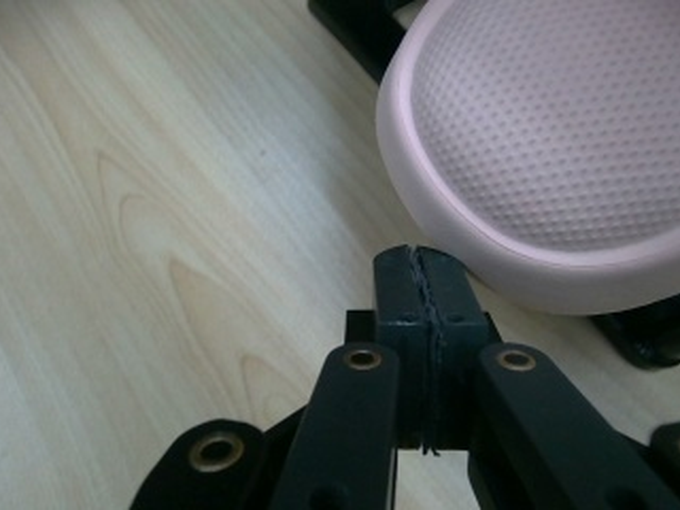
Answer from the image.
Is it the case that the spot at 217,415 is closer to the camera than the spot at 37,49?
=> Yep
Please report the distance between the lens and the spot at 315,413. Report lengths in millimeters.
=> 61 millimetres
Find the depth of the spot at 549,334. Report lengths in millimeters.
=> 196 millimetres
